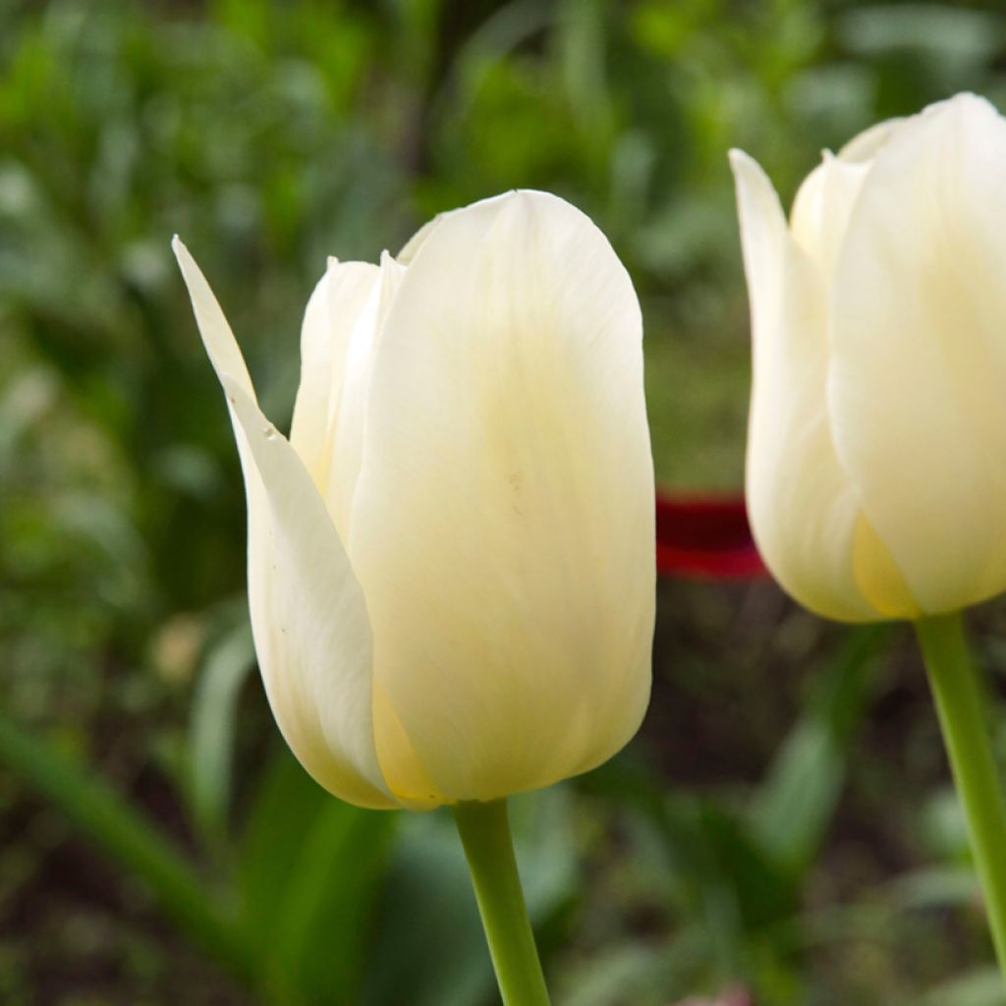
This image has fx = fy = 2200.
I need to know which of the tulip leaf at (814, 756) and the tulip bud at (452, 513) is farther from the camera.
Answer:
The tulip leaf, it's more distant.
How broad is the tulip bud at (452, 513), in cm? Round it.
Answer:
About 4 centimeters, judging by the image.
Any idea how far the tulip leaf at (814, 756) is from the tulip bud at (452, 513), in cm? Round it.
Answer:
31 centimeters or so.
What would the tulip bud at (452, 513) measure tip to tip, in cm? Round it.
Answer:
It measures roughly 6 centimeters.
